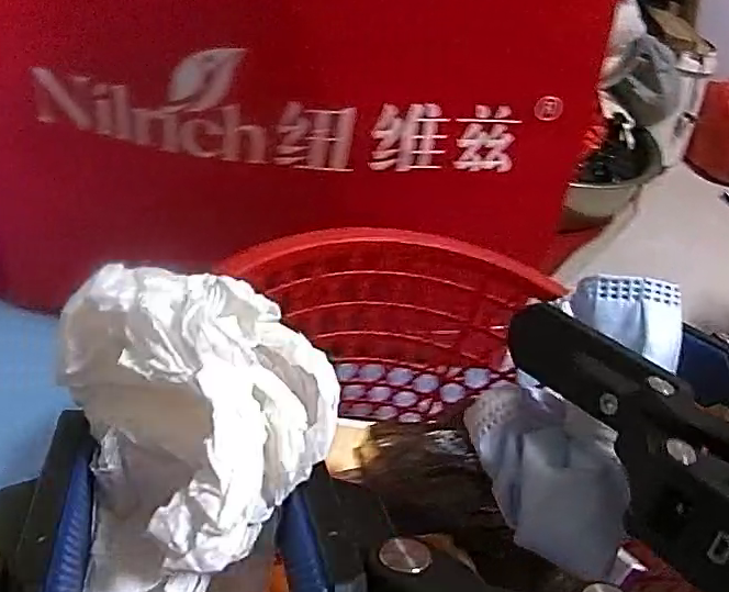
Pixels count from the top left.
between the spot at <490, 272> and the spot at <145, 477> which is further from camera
spot at <490, 272>
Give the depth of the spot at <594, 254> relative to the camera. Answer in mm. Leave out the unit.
1401
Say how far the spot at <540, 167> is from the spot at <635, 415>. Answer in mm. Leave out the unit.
243
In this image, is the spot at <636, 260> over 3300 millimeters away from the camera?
no
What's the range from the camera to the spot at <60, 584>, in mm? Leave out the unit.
76
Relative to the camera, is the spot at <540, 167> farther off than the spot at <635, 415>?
yes
